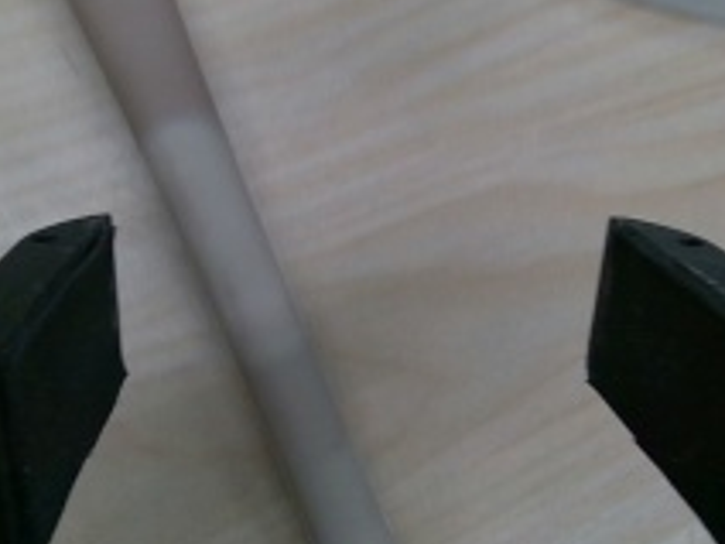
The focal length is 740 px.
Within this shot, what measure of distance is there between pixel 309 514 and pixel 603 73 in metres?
0.114

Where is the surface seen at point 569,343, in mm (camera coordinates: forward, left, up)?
(154, -41, -14)

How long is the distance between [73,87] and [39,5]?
21 mm

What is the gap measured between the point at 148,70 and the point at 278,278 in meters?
0.047

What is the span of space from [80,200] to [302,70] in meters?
0.054

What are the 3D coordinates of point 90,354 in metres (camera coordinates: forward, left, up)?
(0.090, 0.034, -0.010)

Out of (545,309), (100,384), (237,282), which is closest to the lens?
(100,384)

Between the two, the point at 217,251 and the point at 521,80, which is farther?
the point at 521,80

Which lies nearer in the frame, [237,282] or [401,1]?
[237,282]

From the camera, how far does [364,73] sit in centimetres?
16.1

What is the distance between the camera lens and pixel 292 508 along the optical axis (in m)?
0.139

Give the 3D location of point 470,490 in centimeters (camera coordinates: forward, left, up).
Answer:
(14.4, -2.0, -4.2)

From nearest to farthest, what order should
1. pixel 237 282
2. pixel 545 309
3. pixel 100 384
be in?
1. pixel 100 384
2. pixel 237 282
3. pixel 545 309

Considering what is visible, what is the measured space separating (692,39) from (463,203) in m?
0.069

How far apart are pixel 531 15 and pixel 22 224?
4.70 inches

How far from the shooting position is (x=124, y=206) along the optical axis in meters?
0.147

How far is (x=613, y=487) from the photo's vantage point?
0.148m

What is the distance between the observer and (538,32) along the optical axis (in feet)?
0.555

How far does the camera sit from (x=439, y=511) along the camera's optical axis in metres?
0.142

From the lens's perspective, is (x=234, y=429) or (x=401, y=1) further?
(x=401, y=1)

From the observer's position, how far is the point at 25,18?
15.3cm

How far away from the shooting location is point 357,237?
0.153 metres

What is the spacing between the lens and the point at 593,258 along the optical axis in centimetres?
15.9
